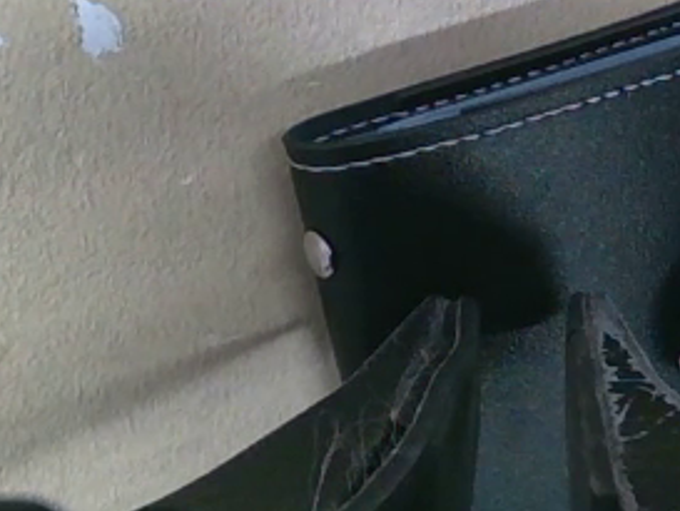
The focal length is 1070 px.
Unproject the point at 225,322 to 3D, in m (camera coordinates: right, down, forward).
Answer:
(-0.015, 0.009, 0.156)

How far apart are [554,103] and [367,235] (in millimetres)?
31

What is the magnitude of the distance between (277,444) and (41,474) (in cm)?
7.0

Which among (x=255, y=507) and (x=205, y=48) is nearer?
(x=255, y=507)

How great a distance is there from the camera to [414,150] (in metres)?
0.14

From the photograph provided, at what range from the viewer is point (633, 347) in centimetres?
11.7

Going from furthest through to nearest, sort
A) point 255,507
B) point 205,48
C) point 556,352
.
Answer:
point 556,352 > point 205,48 > point 255,507

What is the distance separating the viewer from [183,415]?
0.525 ft

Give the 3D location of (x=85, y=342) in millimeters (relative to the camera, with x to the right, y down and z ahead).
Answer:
(-32, 11, 151)

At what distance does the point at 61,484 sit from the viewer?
0.16m

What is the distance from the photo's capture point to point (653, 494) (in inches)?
3.07

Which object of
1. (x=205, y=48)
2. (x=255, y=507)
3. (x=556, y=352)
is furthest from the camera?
(x=556, y=352)

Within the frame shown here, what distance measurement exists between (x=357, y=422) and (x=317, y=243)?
52 mm

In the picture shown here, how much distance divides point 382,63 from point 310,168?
0.02 metres

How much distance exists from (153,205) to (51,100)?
19 mm

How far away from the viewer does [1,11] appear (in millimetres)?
131

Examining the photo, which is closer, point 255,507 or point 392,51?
point 255,507

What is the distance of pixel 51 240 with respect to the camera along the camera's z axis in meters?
0.14

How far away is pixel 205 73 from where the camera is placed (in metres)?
0.14

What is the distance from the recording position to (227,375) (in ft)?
0.53

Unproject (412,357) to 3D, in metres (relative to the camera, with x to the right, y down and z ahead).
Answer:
(0.008, 0.011, 0.117)

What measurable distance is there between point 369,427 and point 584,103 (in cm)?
6.7

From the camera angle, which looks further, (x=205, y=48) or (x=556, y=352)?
(x=556, y=352)
